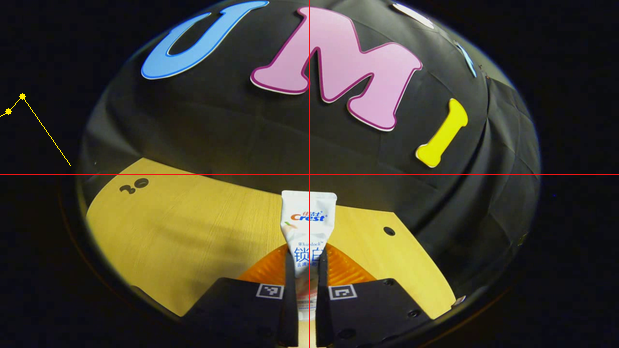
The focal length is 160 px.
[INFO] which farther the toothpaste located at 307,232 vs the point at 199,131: point at 199,131
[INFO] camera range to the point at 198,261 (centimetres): 18.3
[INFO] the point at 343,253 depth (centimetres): 11.6
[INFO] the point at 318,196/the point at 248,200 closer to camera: point at 318,196
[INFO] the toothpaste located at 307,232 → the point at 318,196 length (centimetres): 3.6
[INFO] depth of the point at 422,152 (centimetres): 40.4
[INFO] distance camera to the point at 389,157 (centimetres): 40.8
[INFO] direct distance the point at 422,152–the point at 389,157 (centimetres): 14.1
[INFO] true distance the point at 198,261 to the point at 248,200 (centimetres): 23.1
